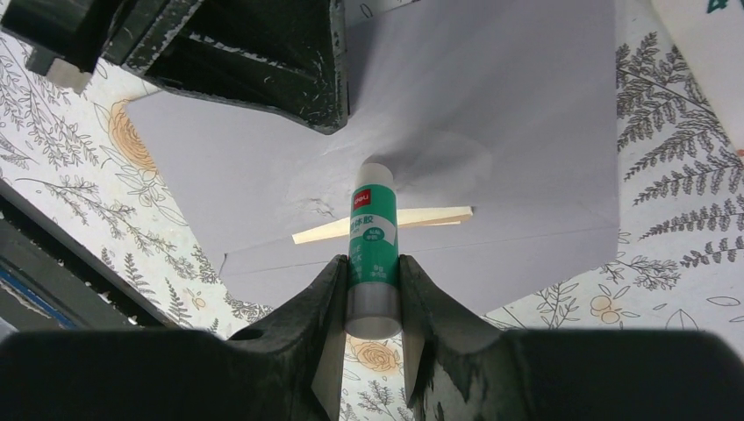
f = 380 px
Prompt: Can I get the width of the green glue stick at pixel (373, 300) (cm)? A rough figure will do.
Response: 2

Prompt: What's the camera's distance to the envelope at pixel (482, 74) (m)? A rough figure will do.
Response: 0.15

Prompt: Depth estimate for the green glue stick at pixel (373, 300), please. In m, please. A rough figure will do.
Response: 0.12

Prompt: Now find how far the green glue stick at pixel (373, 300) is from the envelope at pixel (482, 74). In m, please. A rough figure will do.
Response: 0.10

